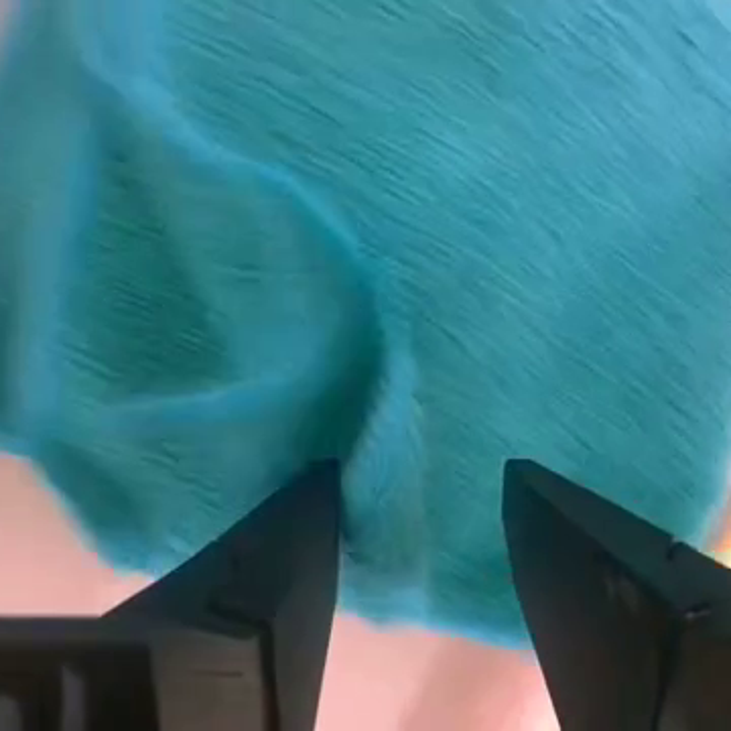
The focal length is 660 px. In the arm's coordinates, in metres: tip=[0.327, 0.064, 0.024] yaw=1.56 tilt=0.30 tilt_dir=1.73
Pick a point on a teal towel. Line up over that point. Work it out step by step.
Teal towel: at (378, 285)
Going straight down, the gripper lands at: (365, 414)
Offset right in the image ≈ 0.004 m
Offset up in the image ≈ 0.026 m
Image right, in the arm's axes = (cos(yaw), sin(yaw)) = (cos(1.56), sin(1.56)) = (0.011, 1.000)
Image up, in the arm's axes = (-sin(yaw), cos(yaw)) = (-1.000, 0.011)
Move = offset right × image right + offset up × image up = 0.004 × (0.011, 1.000) + 0.026 × (-1.000, 0.011) = (-0.026, 0.004) m
New position = tip + move = (0.327, 0.064) + (-0.026, 0.004) = (0.301, 0.068) m
Length of the move = √((-0.026)² + 0.004²) = 0.026 m
Lined up before the move (within 0.02 m)? 0.026 ≥ 0.02, so no
